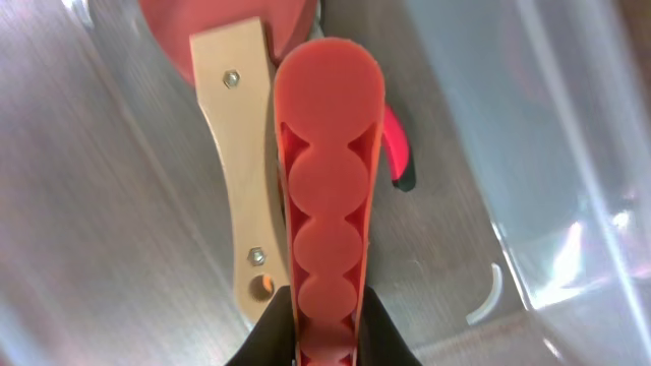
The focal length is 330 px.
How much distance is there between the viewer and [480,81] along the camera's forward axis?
0.555 ft

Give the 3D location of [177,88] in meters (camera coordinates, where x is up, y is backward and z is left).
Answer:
(0.053, -0.186, 0.082)

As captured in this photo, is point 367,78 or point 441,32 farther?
point 441,32

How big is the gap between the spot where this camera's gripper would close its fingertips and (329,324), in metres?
0.018

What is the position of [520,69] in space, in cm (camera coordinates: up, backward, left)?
(5.7, -16.7, -10.1)

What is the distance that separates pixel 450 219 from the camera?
186 mm

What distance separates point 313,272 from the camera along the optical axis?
2.81 inches

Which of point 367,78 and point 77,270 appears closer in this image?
point 367,78

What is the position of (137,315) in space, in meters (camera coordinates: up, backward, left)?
(-0.089, -0.217, 0.122)

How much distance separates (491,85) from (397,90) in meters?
0.048

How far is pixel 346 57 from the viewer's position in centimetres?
5.5

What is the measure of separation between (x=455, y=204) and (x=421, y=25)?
0.097m

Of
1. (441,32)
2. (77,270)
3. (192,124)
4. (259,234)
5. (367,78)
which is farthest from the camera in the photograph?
(77,270)

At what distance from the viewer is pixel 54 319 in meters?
0.224

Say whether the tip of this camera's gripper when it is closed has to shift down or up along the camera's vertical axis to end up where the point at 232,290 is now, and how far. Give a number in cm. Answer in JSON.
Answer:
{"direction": "down", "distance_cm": 3.3}

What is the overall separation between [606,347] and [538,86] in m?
0.156

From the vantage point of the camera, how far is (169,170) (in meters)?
0.195

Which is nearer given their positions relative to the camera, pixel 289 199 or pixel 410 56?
pixel 289 199

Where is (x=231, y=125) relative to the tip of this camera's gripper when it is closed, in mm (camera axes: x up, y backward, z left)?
(59, -47, 39)

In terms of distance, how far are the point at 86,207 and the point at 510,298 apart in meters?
0.263

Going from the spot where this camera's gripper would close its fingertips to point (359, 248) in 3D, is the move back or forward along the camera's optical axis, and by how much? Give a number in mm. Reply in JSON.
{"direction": "back", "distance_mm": 25}

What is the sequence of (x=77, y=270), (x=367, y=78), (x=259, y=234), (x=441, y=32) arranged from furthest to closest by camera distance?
1. (x=77, y=270)
2. (x=441, y=32)
3. (x=259, y=234)
4. (x=367, y=78)

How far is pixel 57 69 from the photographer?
0.626 feet

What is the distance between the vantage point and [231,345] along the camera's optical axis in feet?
0.701

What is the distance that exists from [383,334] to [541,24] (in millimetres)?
174

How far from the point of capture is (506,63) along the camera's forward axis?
16.7 cm

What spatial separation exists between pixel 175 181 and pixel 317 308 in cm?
15.1
